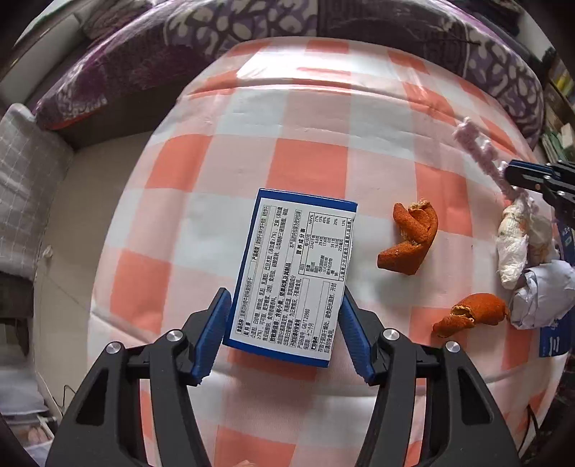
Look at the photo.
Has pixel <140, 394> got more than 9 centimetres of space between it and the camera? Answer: Yes.
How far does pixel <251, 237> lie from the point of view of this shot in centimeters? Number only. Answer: 11.8
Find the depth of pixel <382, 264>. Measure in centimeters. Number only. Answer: 12.3
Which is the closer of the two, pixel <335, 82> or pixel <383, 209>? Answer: pixel <383, 209>
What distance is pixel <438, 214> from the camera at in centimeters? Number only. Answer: 13.7
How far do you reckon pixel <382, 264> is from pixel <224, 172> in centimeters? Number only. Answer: 12.9
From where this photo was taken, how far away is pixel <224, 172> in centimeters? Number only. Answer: 16.1
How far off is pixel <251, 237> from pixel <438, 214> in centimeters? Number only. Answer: 13.7
